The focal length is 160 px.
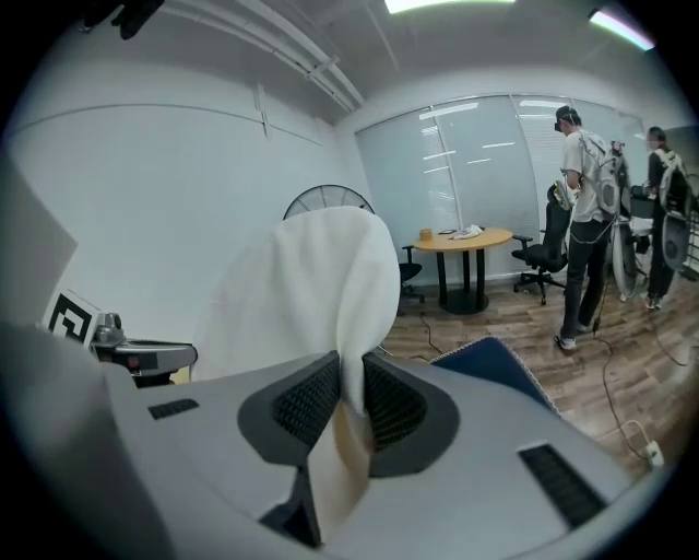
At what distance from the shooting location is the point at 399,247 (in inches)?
102.07

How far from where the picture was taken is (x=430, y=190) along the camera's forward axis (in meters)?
2.079

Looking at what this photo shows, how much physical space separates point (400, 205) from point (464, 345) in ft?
6.737

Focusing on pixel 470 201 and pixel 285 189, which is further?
pixel 470 201

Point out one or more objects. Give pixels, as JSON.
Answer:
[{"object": "blue chair seat", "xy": [498, 368]}, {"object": "cushion", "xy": [327, 289]}]

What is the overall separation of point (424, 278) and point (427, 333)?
4.119 feet

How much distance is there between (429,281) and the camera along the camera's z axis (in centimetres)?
256.6

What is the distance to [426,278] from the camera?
258.3 cm

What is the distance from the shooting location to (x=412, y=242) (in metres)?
2.465

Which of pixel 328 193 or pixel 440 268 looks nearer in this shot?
pixel 328 193

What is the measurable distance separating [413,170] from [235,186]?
226.8 cm

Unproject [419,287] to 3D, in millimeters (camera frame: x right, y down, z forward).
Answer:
(1138, 169, 2600)

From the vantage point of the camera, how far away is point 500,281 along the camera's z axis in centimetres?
200.4

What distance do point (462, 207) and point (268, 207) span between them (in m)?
2.376

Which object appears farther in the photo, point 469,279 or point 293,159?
point 469,279

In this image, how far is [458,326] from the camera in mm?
1496

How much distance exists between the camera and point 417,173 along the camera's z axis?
2.070 metres

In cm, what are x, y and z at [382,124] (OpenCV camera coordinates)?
(49.1, -234.8, 198.1)
